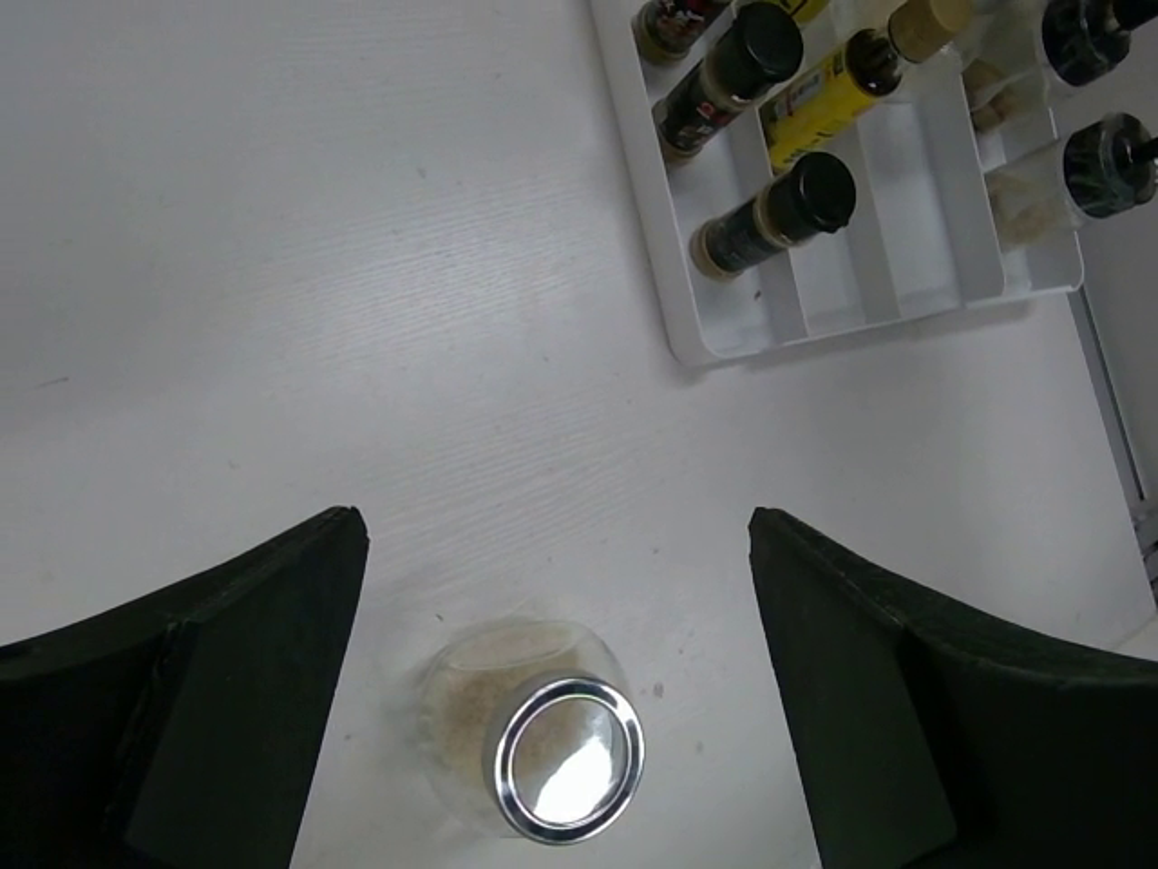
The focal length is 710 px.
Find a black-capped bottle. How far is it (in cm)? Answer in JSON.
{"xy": [809, 200], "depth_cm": 35.4}
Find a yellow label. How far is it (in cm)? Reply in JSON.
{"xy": [822, 104], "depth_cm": 39.7}
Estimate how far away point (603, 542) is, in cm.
41.3
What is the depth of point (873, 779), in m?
0.088
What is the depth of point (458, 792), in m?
0.372
